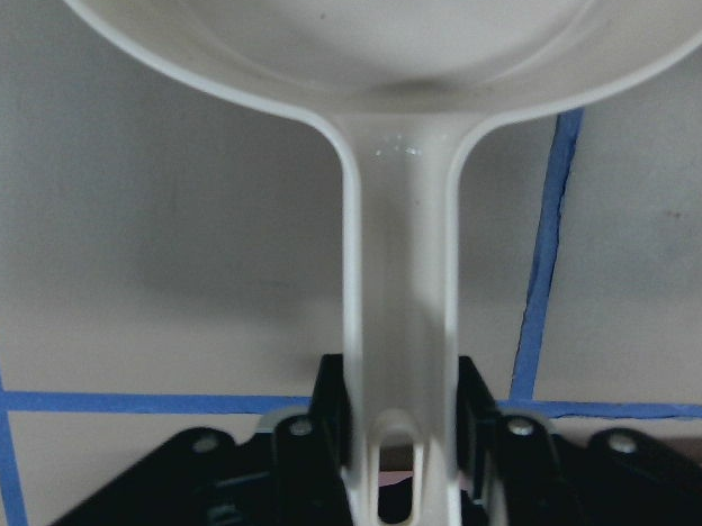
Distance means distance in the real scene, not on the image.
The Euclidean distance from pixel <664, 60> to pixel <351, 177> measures 9 cm.
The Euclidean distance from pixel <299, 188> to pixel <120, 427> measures 13 cm.
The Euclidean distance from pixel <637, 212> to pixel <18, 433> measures 28 cm.
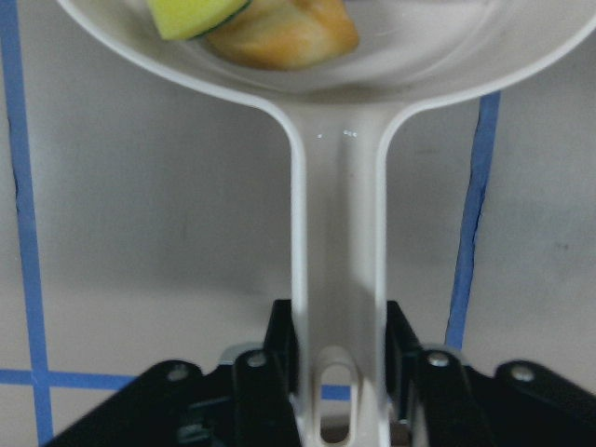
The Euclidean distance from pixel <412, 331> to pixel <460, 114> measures 15 cm.
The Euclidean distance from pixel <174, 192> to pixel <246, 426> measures 17 cm.
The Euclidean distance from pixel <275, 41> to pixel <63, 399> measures 22 cm.
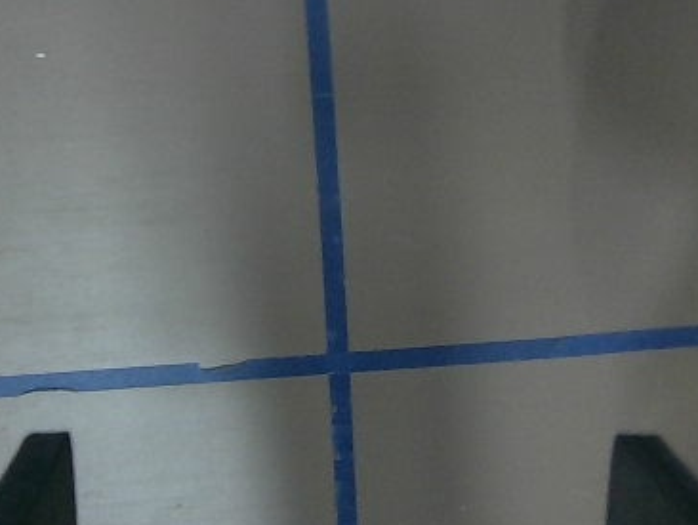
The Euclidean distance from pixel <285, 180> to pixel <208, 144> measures 4 cm.
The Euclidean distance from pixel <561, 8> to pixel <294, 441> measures 22 cm.
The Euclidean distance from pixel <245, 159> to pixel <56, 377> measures 13 cm.
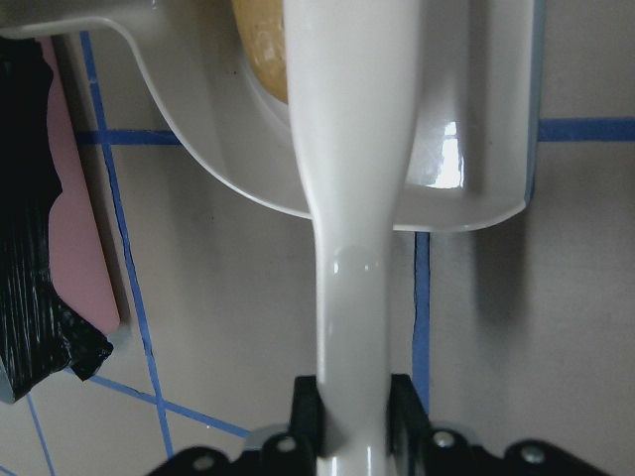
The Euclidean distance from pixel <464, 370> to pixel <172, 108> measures 20 cm.
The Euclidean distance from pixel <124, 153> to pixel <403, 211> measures 22 cm.
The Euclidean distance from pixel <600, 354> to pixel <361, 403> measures 15 cm.
